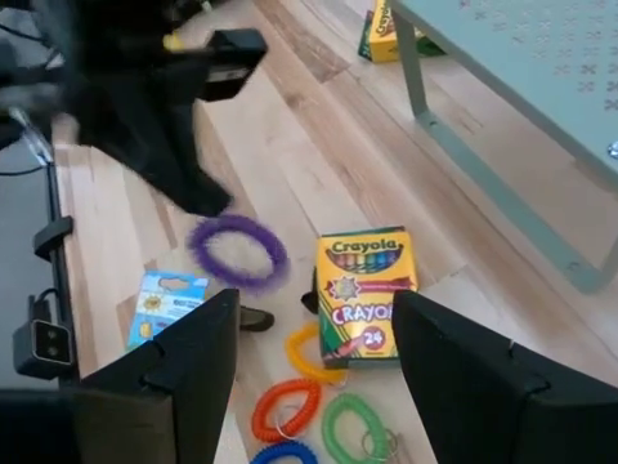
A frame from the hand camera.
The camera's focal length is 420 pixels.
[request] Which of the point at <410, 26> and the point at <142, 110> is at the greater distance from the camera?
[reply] The point at <410, 26>
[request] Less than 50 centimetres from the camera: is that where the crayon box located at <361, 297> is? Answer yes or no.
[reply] Yes
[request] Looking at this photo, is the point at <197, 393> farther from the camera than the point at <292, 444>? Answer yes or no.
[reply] No
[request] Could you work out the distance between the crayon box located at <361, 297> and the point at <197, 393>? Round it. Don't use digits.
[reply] Twenty-five centimetres
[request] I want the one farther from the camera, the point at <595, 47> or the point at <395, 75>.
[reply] The point at <395, 75>
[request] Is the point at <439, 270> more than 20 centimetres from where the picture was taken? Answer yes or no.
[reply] Yes
